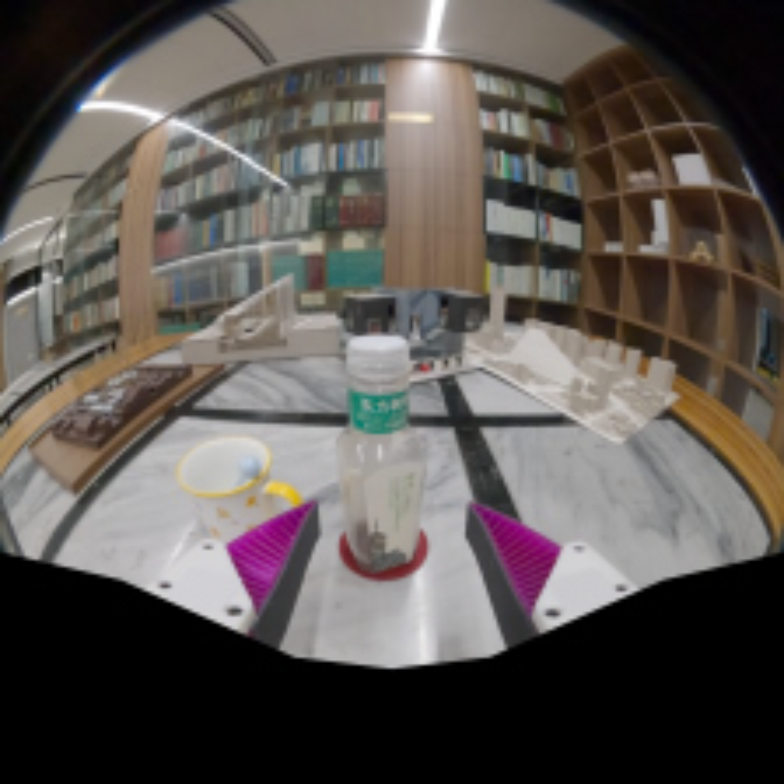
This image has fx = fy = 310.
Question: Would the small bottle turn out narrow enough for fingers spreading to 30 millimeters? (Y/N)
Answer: N

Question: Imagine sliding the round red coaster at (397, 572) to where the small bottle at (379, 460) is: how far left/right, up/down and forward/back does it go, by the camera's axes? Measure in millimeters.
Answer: 13 millimeters left, 125 millimeters up and 57 millimeters back

